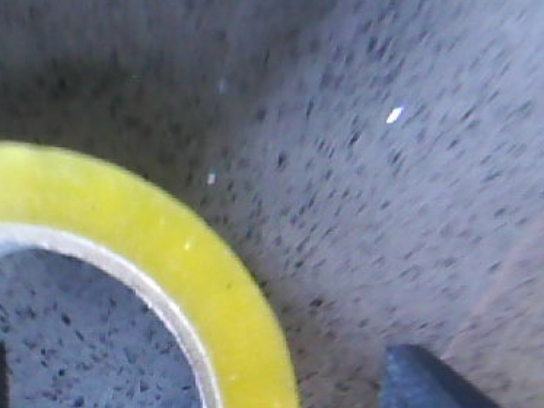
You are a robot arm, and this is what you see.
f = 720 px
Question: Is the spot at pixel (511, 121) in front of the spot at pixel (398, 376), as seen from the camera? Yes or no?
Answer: no

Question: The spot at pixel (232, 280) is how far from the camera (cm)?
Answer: about 13.7 centimetres

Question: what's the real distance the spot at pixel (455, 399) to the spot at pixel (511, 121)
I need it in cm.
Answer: about 11.9 centimetres

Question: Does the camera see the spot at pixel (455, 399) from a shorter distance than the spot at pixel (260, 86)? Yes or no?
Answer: yes

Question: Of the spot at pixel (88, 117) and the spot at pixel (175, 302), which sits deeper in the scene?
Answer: the spot at pixel (88, 117)

